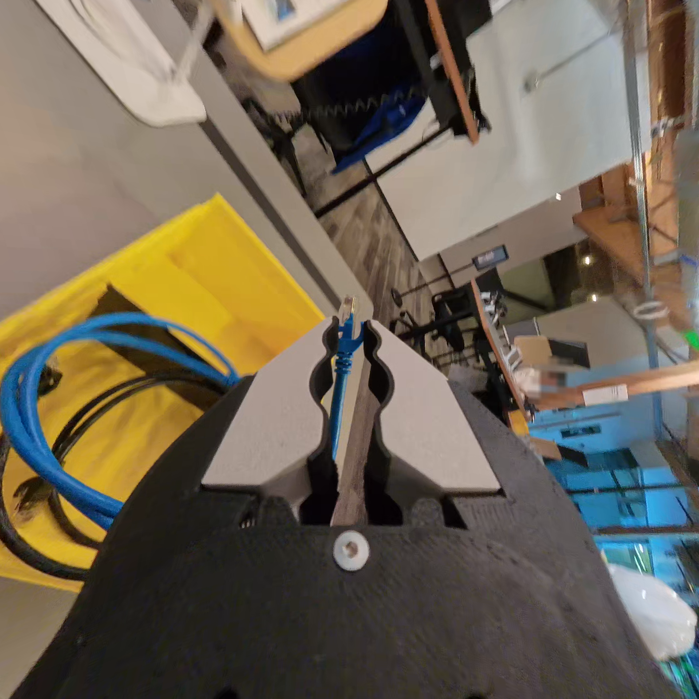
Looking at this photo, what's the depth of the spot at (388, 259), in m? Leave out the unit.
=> 3.72
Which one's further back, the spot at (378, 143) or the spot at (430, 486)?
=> spot at (378, 143)
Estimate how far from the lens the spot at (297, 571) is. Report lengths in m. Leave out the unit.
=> 0.05
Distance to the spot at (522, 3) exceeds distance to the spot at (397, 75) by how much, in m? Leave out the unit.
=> 1.36
